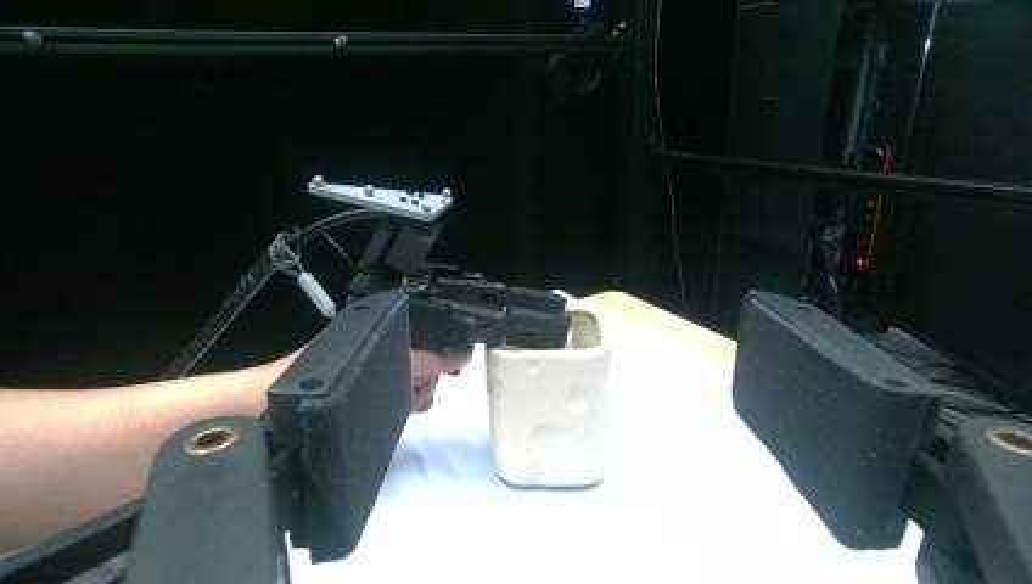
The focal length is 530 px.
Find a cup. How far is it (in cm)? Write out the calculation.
Position in the image: (548, 414)
Endpoints: (490, 399), (604, 399)
Size in pixels = 604 - 490 = 114 px
Real size ~ 7.3 cm
Distance = focal length * real size / size in pixels = 530 * 7.3 / 114 = 33.9 cm
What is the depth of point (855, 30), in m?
1.75
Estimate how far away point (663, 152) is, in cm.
143.8
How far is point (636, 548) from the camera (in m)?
0.32
